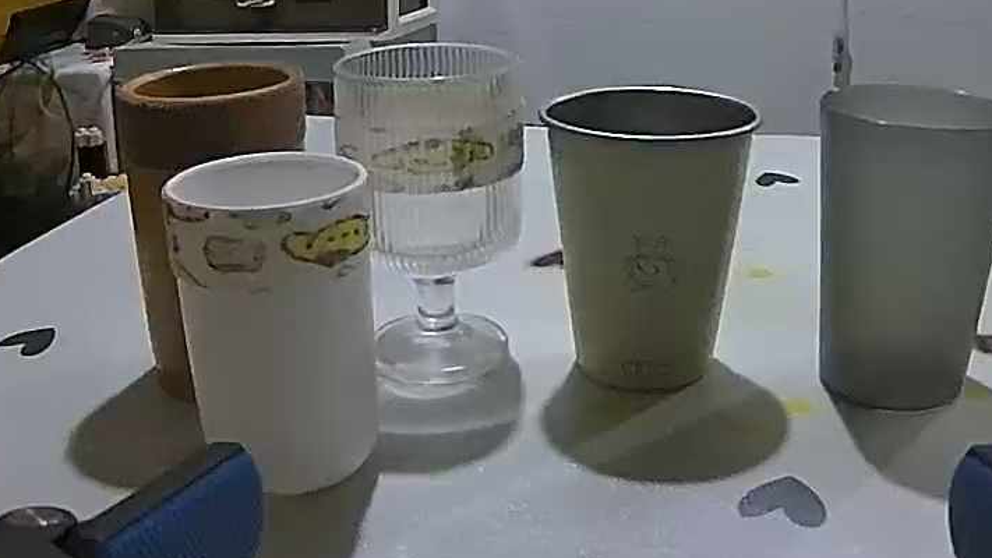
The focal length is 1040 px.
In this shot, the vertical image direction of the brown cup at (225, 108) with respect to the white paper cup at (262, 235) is up.
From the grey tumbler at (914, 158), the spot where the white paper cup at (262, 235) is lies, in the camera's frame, 203mm to the left, 25mm down and 66mm back.
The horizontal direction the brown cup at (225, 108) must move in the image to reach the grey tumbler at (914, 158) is right.
